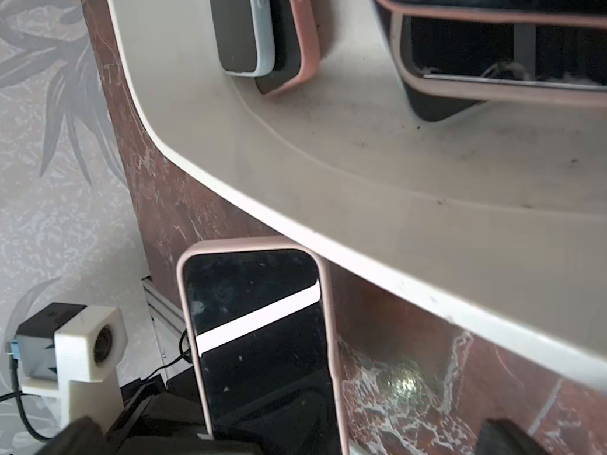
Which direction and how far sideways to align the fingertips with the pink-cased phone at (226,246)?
Estimate: 3.2 cm left.
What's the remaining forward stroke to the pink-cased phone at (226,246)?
Around 9.8 cm forward.
